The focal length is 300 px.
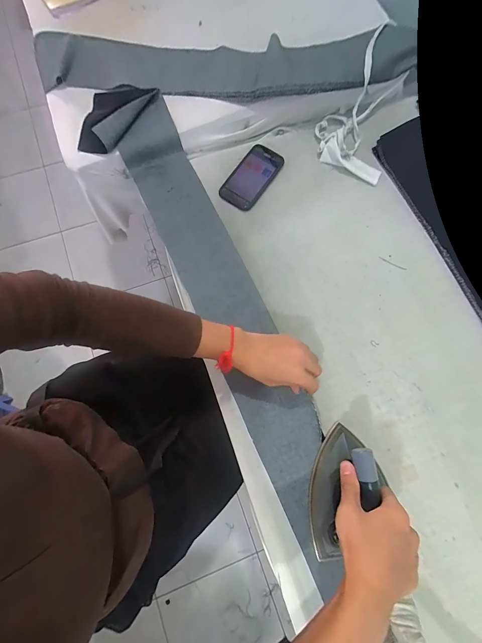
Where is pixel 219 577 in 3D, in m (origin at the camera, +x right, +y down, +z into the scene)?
(-0.083, 0.995, 1.152)

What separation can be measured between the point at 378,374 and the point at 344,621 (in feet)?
1.14

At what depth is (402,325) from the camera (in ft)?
1.85

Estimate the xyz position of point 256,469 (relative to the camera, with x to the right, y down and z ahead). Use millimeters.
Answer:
(26, 247, 495)

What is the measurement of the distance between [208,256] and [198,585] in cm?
127.8

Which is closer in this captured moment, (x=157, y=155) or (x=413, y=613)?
(x=413, y=613)

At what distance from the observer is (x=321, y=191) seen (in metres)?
0.63

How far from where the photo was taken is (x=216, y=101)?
614mm

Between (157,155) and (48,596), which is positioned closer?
(48,596)

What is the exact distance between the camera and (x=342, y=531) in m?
0.36

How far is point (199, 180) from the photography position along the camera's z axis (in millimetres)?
624

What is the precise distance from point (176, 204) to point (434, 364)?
586mm

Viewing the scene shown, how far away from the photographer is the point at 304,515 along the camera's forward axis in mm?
485

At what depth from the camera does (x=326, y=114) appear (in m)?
0.69

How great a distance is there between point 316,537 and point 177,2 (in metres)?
1.25

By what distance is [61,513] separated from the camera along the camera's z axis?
0.899ft

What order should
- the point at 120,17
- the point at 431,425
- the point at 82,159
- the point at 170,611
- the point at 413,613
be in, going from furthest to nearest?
the point at 170,611
the point at 120,17
the point at 82,159
the point at 431,425
the point at 413,613

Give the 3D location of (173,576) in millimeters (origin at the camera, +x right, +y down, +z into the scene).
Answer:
(-260, 991, 1152)

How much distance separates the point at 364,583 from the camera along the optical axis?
323 mm

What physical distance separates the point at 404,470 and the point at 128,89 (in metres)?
0.91

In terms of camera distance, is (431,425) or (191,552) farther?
(191,552)

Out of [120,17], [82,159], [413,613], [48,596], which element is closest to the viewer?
[48,596]

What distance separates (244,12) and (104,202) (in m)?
0.74
